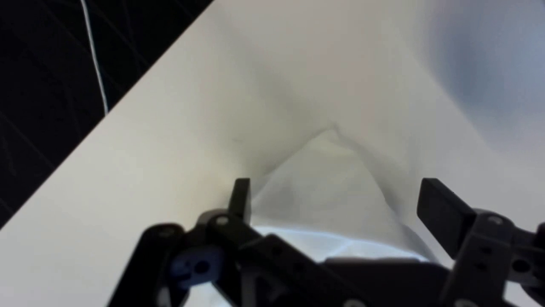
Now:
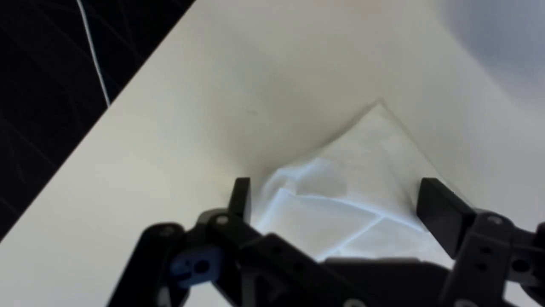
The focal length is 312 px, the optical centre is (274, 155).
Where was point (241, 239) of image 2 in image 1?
on the gripper
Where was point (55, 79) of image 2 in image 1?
[53, 73]
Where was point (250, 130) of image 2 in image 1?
[236, 156]
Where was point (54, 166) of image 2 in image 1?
[47, 160]
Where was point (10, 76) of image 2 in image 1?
[7, 68]
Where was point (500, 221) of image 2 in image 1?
on the gripper
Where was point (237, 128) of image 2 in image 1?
[224, 153]
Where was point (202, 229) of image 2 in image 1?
on the gripper
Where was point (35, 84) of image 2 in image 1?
[32, 77]
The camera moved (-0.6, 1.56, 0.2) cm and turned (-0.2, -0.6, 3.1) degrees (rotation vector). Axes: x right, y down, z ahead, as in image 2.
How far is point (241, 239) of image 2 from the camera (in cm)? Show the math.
In image 1: it moves with the camera, so can't triangulate
Depth: about 10.1 cm
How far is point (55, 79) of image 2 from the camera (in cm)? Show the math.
In image 1: (53, 73)
Lens distortion: small
Without the rotation = (53, 73) rotated by (0.2, 0.6, -3.1) degrees = (54, 84)
Parallax in y = 84 - 79 = 5 px, too small to triangulate
Depth: about 87.7 cm
